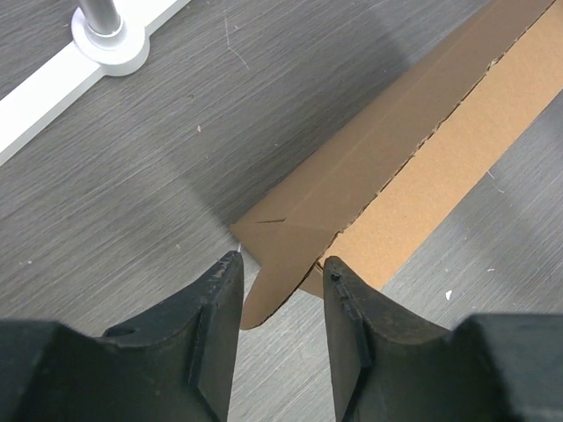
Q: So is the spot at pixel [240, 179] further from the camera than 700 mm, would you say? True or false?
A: False
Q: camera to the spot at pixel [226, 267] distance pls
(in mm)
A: Approximately 121 mm
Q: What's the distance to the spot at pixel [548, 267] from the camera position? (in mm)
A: Approximately 461 mm
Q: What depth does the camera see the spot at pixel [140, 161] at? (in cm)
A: Approximately 34.7 cm
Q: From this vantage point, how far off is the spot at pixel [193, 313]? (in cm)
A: Approximately 8.4 cm
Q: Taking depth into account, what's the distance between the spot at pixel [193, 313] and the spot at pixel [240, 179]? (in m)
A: Approximately 0.292 m
